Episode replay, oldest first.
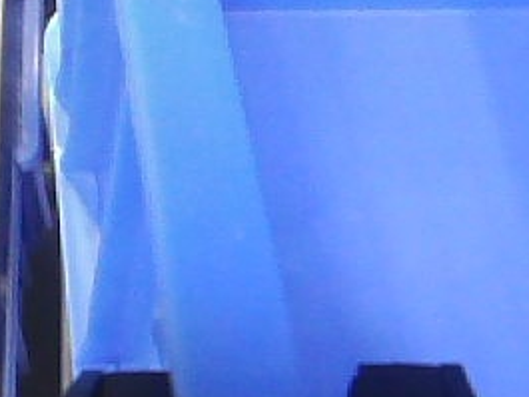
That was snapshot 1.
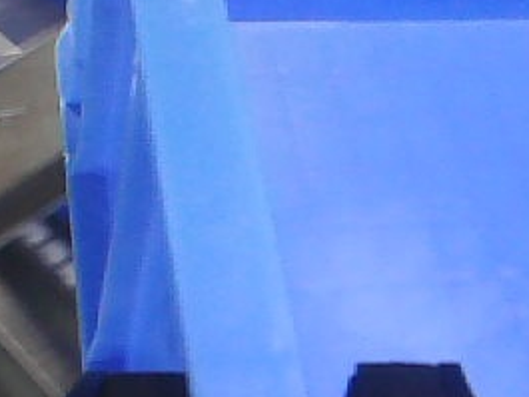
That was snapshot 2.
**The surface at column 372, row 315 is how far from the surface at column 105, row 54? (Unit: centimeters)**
Roughly 12.6 centimeters

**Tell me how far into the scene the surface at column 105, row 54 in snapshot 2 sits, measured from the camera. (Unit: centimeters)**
Roughly 25.7 centimeters

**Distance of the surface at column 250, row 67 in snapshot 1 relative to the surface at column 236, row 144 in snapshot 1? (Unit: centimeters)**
Roughly 22.0 centimeters

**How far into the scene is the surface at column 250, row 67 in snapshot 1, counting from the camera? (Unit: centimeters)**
Roughly 35.0 centimeters

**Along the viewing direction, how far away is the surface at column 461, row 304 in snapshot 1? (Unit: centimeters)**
Roughly 31.3 centimeters

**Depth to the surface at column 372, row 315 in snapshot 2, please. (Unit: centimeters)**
Roughly 32.0 centimeters

